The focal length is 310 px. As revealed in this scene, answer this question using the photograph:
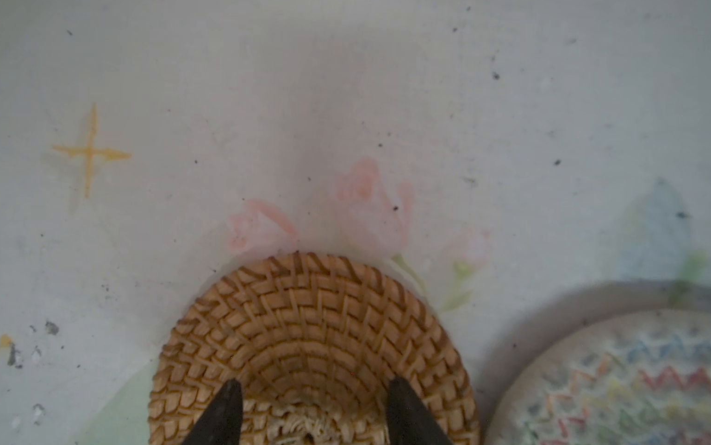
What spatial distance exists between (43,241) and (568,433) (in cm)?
18.6

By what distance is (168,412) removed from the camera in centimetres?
9.9

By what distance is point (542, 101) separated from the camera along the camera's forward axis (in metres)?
0.102

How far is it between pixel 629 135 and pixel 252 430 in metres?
0.143

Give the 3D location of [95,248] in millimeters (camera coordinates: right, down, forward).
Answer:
(-94, 9, 101)

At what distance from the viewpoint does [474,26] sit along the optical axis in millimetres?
101

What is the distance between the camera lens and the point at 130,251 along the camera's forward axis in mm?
101

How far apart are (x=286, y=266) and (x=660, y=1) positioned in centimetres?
13.1

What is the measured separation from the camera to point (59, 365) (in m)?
0.103

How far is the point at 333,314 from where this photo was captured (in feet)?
0.324

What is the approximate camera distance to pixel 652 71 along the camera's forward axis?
102 millimetres

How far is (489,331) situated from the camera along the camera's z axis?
4.09 inches

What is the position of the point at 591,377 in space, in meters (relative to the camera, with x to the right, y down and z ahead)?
(0.070, 0.044, 0.104)

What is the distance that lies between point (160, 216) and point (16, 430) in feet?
0.320

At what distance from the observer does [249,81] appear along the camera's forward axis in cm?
10.0

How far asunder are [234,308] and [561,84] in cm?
12.0

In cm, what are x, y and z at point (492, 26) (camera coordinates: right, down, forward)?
(4.1, -5.6, 10.1)

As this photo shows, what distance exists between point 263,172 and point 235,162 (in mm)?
10
